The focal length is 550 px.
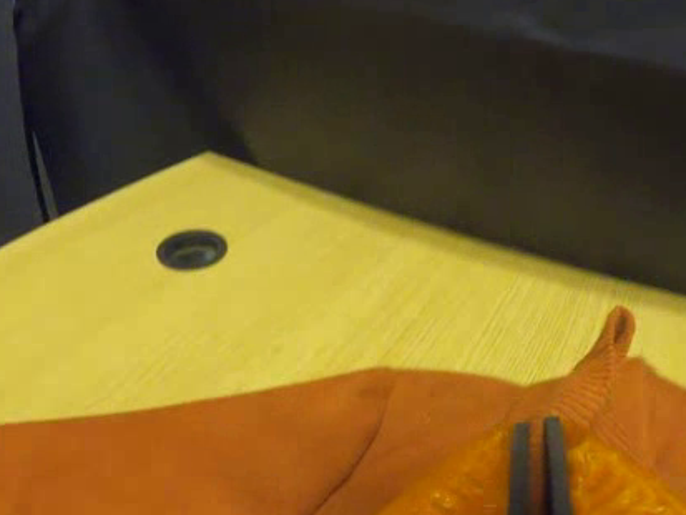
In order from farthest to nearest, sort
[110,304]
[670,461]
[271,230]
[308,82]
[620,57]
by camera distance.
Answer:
[271,230] → [308,82] → [110,304] → [620,57] → [670,461]

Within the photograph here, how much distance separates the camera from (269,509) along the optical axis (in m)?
0.211

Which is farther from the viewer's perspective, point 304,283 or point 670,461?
point 304,283

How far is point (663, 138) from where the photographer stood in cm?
26.3

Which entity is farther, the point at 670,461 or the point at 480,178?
the point at 480,178

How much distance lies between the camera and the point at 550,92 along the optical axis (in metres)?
0.287

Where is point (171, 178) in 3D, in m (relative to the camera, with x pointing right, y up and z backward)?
(-0.173, 0.080, -0.503)

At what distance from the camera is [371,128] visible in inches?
15.28

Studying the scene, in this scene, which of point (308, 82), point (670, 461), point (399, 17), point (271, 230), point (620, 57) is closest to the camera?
point (670, 461)

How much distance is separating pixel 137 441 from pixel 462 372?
7.13 inches

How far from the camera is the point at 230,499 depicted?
0.215 metres

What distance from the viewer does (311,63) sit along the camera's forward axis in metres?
0.368

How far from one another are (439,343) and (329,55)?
232 millimetres

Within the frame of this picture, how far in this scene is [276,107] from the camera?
0.420m

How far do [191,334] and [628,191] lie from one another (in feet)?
0.976

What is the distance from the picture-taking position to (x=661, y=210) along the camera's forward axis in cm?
30.1

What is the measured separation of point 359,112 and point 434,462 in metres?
0.275

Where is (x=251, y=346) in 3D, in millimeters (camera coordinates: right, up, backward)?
(-57, -59, -312)

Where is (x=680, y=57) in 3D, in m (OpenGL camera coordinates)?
(0.175, 0.124, -0.225)

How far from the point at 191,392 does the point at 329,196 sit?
249 mm

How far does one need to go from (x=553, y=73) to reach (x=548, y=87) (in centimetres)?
1.1

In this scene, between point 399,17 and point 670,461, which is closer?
point 670,461

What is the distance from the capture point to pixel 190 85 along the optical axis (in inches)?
18.05
